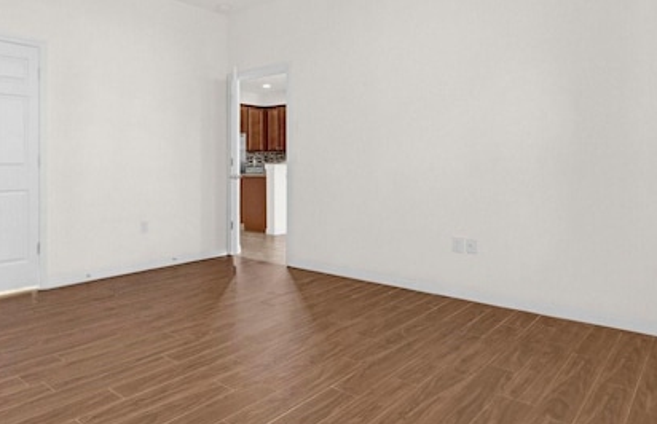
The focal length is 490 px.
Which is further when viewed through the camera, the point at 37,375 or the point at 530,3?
the point at 530,3

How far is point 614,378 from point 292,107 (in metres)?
3.76

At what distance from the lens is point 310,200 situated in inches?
213

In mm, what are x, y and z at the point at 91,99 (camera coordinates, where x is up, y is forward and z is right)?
(1134, 4575, -2396)

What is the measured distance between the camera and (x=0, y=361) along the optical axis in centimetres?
274

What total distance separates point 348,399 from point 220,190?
13.2ft

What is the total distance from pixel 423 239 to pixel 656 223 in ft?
5.56

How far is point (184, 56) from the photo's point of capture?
5451 millimetres

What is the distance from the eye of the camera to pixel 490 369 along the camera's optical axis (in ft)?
9.80

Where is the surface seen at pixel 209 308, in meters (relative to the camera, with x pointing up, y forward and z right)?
(-0.77, 3.91, -0.97)

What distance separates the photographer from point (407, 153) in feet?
15.4

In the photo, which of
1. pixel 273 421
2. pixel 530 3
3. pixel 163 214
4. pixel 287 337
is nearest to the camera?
pixel 273 421

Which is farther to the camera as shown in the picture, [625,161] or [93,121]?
[93,121]

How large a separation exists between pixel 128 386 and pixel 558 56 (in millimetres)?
3744

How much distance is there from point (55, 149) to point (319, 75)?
110 inches

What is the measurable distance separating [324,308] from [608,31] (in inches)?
115

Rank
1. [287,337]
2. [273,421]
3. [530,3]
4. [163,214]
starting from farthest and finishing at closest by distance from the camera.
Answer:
[163,214]
[530,3]
[287,337]
[273,421]

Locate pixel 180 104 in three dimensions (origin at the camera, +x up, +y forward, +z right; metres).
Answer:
(1.27, 5.48, -1.75)

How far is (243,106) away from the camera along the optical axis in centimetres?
988

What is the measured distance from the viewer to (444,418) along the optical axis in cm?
240

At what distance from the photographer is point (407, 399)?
256 cm

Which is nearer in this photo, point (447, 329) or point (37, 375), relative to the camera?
point (37, 375)

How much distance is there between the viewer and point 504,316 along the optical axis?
403 cm
